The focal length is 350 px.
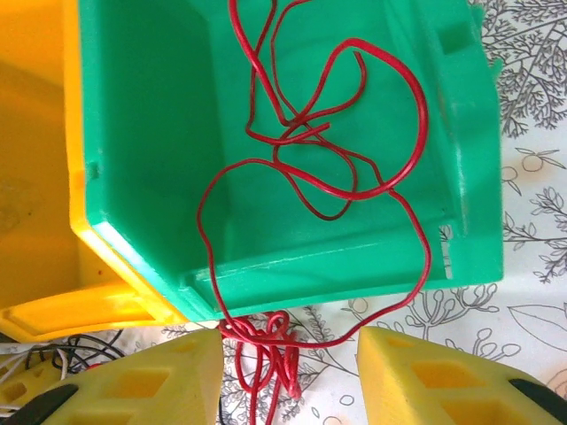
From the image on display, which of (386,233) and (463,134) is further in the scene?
(386,233)

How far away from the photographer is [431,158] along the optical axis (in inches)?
5.57

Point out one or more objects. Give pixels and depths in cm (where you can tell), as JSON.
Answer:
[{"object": "long red wire", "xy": [390, 186]}, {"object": "red knot", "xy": [266, 332], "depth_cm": 16.0}]

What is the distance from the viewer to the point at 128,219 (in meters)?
0.12

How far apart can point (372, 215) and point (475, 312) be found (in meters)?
0.06

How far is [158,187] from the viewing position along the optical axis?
0.13 metres

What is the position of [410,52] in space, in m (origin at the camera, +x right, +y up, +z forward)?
(0.040, 0.051, 0.110)

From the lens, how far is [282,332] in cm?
15.8

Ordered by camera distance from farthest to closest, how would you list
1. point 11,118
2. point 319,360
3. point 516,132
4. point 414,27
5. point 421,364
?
point 11,118 > point 319,360 > point 516,132 > point 414,27 > point 421,364

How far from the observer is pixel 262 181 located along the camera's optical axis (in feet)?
0.57

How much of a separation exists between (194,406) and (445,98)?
8.5 centimetres

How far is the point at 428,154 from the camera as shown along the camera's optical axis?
14.3cm

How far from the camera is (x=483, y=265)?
106 mm

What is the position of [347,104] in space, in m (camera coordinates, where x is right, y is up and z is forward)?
(0.029, 0.050, 0.160)

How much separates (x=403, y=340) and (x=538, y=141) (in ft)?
0.34

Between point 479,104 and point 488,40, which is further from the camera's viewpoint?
point 488,40

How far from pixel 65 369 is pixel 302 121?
208 mm

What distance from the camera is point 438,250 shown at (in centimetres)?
10.5
